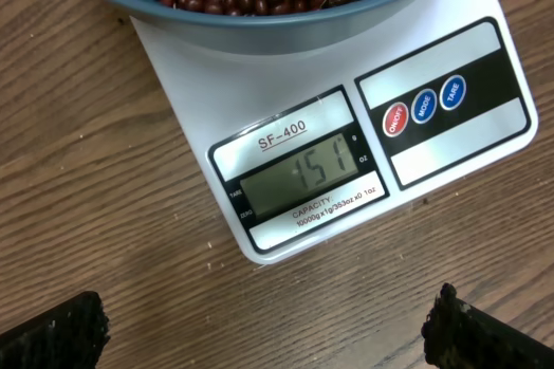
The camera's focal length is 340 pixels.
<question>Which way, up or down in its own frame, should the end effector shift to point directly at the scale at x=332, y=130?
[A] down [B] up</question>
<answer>[B] up</answer>
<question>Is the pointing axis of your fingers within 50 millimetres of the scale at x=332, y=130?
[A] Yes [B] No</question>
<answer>[A] Yes</answer>
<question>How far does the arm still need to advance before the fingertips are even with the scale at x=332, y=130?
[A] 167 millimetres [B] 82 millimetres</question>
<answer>[B] 82 millimetres</answer>
